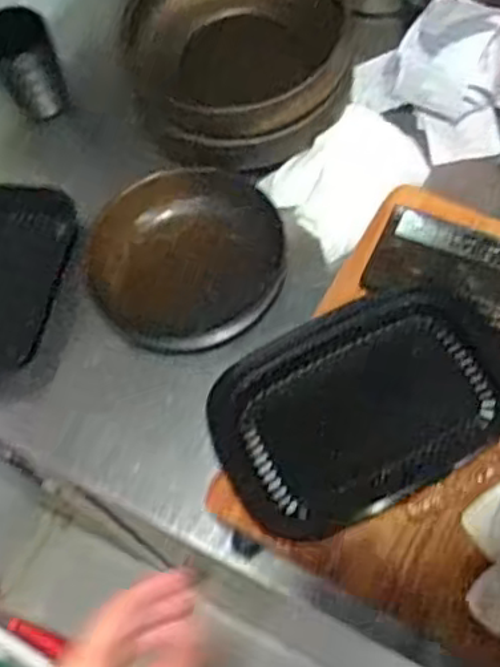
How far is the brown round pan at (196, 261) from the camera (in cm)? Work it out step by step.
Opposite edges: (84, 261), (285, 261)
Real size ≈ 20.4 cm
Size in pixels = 285 - 84 = 201 px
Focal length ≈ 810 px
Distance from the camera = focal length * real size / size in pixels = 810 * 20.4 / 201 = 82.2 cm
